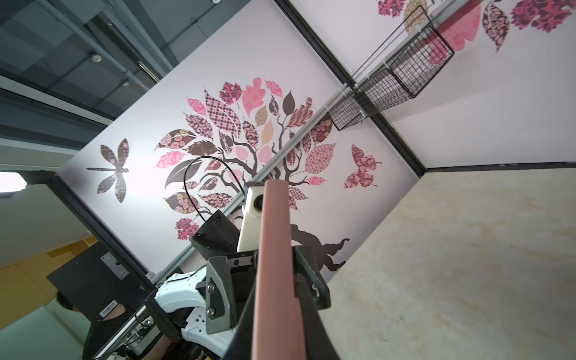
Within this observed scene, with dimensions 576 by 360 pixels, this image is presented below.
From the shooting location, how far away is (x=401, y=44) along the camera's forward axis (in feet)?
1.776

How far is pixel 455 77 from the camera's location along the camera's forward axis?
0.530 metres

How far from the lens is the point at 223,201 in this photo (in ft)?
2.521

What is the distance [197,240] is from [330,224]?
24.35 inches

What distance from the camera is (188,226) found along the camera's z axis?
0.751 m

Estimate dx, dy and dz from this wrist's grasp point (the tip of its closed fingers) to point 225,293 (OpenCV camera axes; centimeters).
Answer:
(-4.5, 4.7, 7.7)

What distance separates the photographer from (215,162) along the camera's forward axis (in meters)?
0.771

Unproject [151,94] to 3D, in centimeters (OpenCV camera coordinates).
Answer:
(-47.5, -26.4, 75.0)

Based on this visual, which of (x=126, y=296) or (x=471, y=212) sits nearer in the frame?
(x=471, y=212)

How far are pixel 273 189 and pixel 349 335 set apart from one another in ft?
1.983

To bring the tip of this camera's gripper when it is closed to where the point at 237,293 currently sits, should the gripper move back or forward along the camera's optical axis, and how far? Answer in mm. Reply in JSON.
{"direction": "forward", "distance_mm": 137}

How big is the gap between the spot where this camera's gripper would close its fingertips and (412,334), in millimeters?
493

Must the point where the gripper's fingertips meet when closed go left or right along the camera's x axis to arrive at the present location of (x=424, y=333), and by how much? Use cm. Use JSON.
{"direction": "right", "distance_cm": 28.7}

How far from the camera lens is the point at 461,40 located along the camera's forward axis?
469mm

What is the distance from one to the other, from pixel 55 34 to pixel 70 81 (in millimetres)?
1069

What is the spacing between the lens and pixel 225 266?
0.200 meters

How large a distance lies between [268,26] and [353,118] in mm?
483

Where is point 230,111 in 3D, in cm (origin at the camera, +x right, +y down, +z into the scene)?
(-19.1, -21.8, 78.4)

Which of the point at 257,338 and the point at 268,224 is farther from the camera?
the point at 268,224

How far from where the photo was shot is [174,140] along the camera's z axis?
756mm

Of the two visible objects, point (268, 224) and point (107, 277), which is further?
point (107, 277)

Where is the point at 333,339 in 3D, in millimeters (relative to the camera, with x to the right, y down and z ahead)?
(143, 421, 539)

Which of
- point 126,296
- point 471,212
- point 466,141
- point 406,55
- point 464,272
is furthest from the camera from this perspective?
point 126,296

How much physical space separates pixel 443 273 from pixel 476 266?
62 mm

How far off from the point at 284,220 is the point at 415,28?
26.15 inches

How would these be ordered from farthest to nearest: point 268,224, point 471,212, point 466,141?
point 466,141 → point 471,212 → point 268,224

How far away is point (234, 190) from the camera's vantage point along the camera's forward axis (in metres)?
0.775
